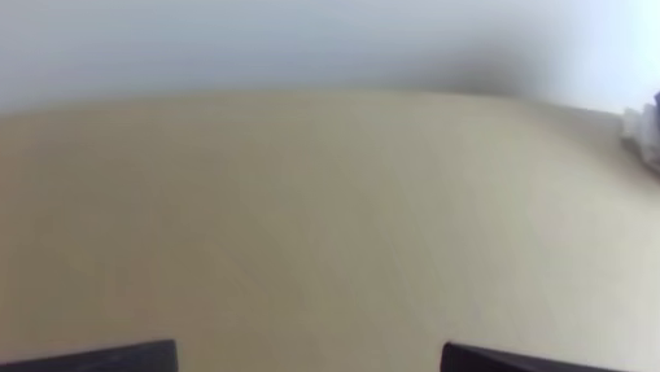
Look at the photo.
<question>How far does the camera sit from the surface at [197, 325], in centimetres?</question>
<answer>27.7</answer>
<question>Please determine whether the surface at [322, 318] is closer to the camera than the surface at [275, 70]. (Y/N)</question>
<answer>Y</answer>
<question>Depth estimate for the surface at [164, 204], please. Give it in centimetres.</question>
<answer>36.6</answer>
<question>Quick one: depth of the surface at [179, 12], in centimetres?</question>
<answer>55.8</answer>
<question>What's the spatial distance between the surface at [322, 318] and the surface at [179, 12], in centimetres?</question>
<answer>46.6</answer>
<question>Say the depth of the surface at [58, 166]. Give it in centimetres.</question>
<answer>38.8</answer>
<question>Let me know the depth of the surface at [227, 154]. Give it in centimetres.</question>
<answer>43.8</answer>
